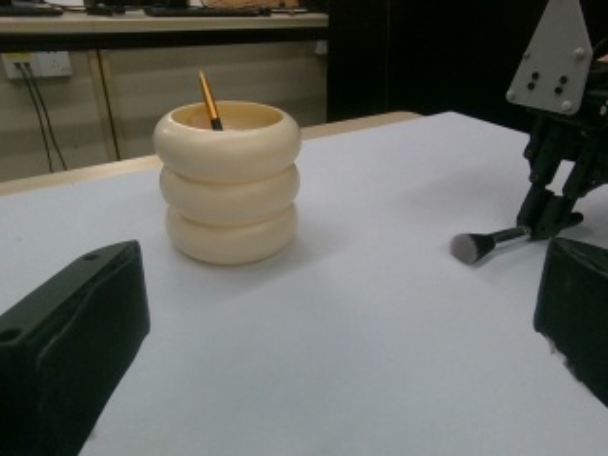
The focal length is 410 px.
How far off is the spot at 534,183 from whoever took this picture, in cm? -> Roughly 35.0 centimeters from the viewpoint.
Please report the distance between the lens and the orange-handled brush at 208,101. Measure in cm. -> 31.0 centimeters, roughly.
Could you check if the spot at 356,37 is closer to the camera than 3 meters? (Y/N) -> Y
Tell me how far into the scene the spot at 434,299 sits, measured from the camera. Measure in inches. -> It's roughly 10.9 inches from the lens.
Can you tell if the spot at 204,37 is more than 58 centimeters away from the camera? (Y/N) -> Y
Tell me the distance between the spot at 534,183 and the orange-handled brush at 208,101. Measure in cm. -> Close to 27.7 centimeters.
